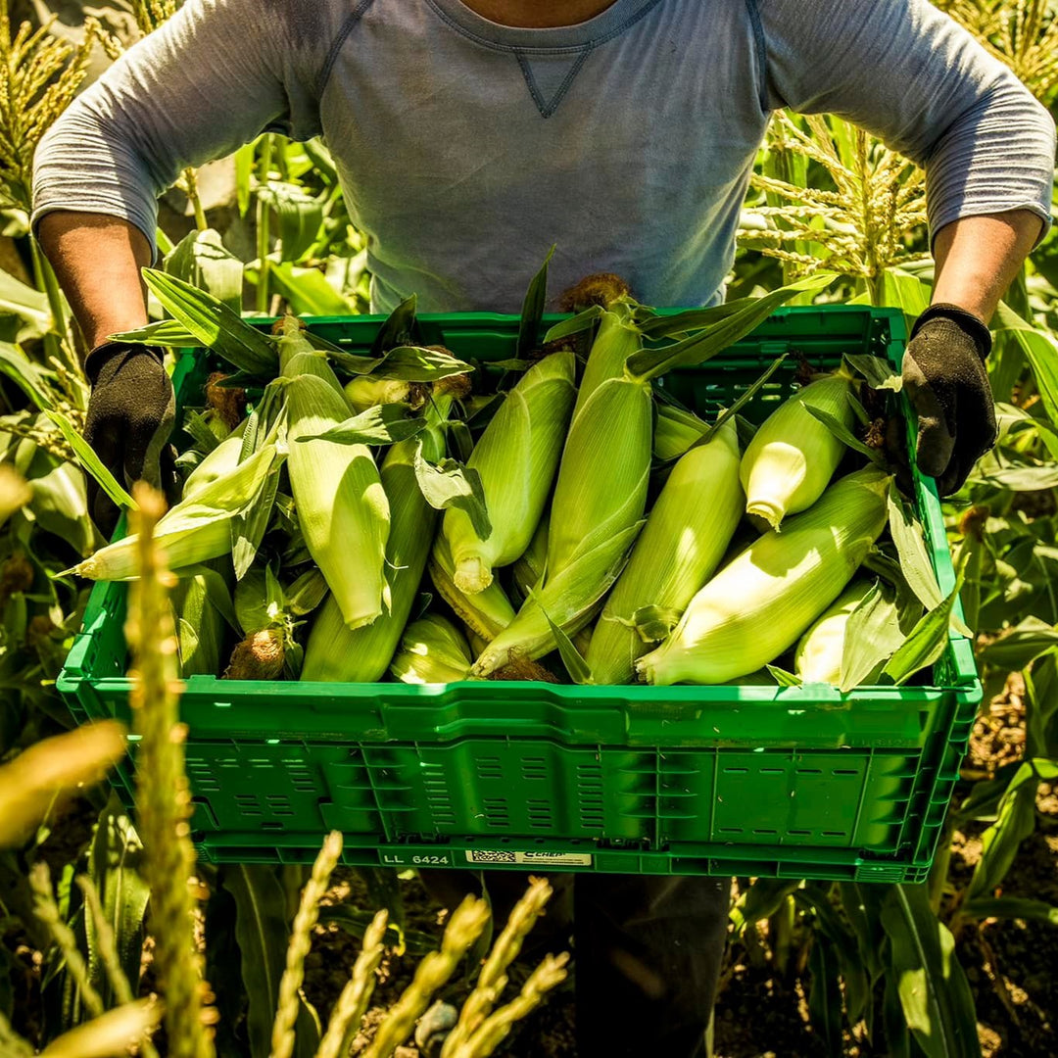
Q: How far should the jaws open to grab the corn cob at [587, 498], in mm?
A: 63
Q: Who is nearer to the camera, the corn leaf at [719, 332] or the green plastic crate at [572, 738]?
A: green plastic crate
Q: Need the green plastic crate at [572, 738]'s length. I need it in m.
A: 0.590
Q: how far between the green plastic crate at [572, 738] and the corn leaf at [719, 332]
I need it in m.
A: 0.350
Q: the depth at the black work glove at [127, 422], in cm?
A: 124.4
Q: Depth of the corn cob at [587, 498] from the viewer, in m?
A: 1.204
